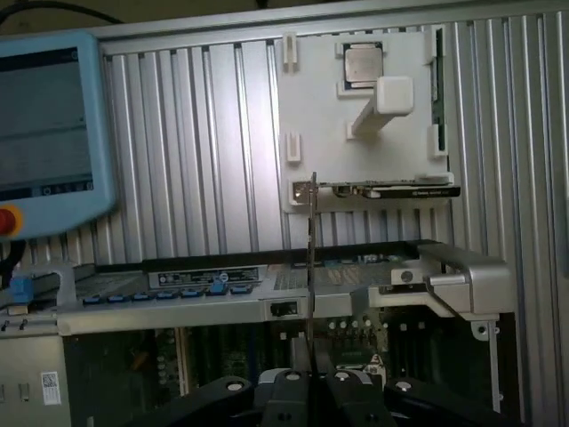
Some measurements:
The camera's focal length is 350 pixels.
The physical width of the square silver processor chip comes out to 0.041 metres.
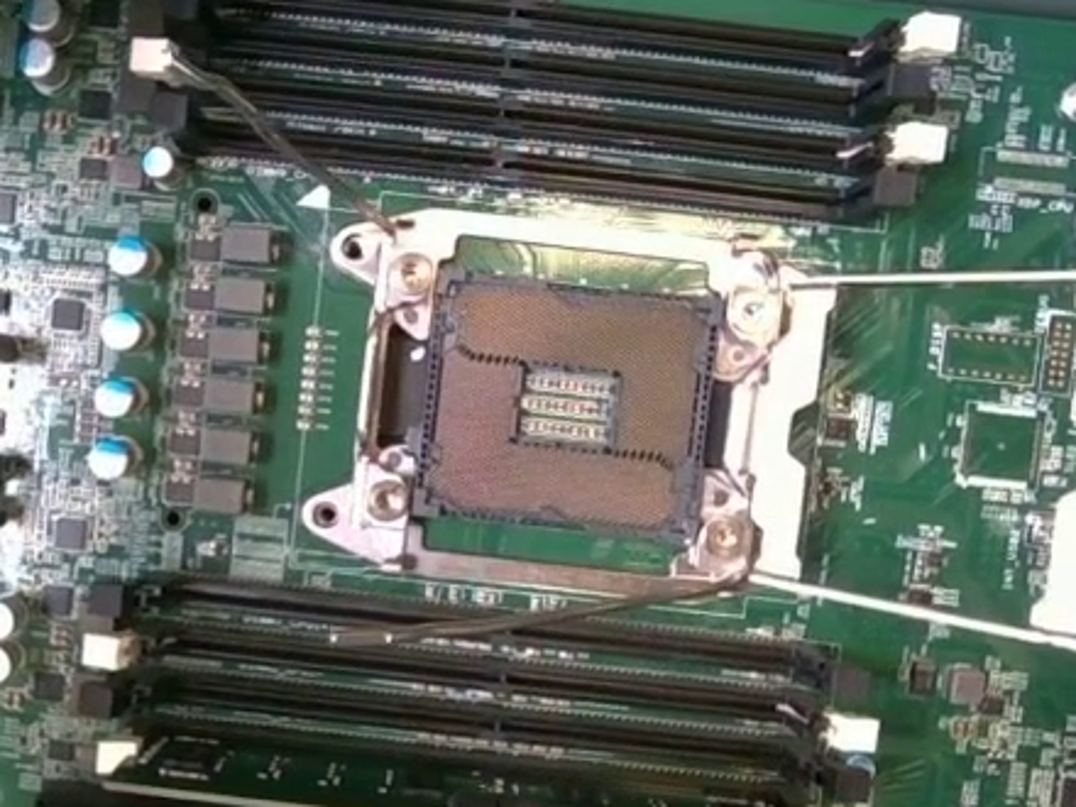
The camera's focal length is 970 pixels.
The physical width of the square metal processor socket comes out to 0.058 metres.
